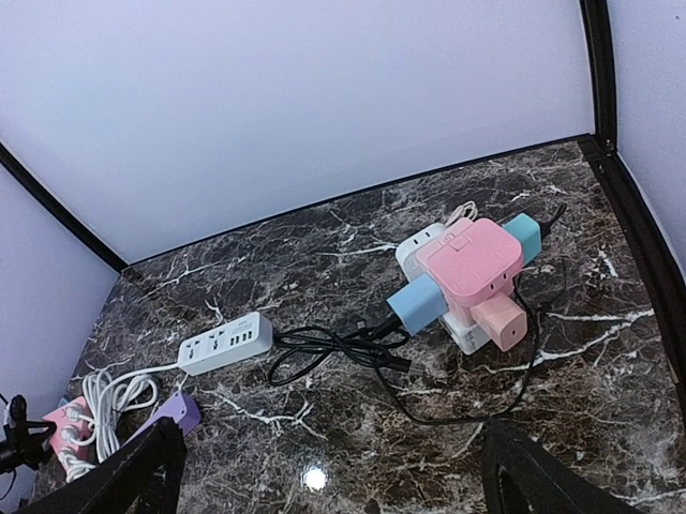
Which arrow key, left or right, moves a cursor on this image from the pink adapter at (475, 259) toward the white power strip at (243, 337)?
left

If the frame were rotated by one half-turn, where would the pink adapter sit relative to the white power strip, left or right?
left

If a horizontal line sweeps up the photo from its bottom edge, which would it touch first, the pink adapter or the white power strip?
the white power strip

With one ping from a sonar on the camera, would it pick up the echo off the pink adapter after the one off the white power strip?
no

